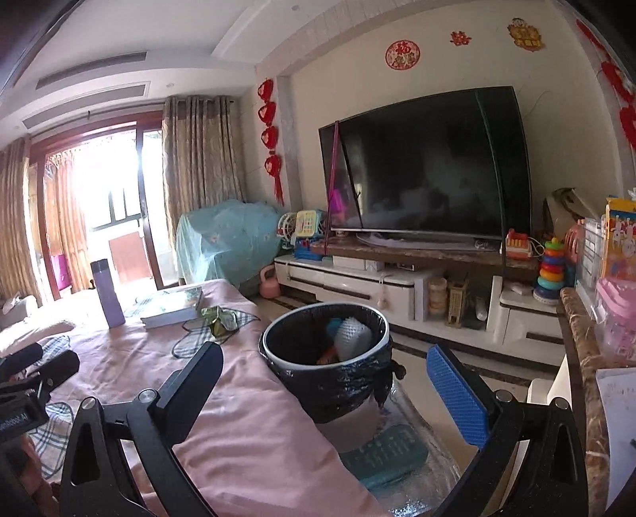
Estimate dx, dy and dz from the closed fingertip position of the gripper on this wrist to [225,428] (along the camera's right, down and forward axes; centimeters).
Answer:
(-11.2, 13.9, 9.2)

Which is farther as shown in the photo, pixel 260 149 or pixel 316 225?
pixel 260 149

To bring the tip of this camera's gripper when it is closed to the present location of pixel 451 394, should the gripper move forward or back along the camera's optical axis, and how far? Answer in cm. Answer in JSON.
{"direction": "back", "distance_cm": 4.9}

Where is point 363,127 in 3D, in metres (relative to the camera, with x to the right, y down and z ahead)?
(0.233, -0.835, 1.211)

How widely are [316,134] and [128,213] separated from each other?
125.62 inches

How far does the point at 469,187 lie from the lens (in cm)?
91.3

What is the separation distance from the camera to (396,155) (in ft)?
3.757

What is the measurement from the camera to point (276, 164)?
6.351 feet

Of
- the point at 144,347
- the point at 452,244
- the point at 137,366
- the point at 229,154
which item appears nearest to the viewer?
the point at 137,366

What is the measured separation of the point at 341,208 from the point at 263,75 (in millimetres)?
1672

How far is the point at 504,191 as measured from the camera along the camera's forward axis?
30.86 inches

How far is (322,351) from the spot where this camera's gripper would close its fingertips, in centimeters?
36.4

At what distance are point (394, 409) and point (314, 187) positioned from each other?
172.1cm

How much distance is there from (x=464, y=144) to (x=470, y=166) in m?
0.106

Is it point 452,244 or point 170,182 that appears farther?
point 170,182

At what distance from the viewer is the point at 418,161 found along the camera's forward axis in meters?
1.064

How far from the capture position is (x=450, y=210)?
103.0 centimetres

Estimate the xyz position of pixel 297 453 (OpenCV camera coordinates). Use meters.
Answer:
(-0.025, 0.175, 0.190)

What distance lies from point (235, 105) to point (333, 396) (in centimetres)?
322.3

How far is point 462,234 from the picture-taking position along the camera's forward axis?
101.6 cm

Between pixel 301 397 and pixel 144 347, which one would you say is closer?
pixel 301 397

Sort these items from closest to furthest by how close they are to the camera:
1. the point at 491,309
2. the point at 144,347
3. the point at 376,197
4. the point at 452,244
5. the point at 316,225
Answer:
the point at 144,347, the point at 491,309, the point at 452,244, the point at 376,197, the point at 316,225

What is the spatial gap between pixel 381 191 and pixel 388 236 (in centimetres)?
26.3

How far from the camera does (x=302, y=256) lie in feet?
5.703

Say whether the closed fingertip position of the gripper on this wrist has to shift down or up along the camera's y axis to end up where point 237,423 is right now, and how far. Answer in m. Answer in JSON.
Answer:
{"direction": "down", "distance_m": 0.134}

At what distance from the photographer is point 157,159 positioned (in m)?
2.042

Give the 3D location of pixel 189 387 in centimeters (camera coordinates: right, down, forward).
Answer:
(-5.1, 4.3, 7.5)
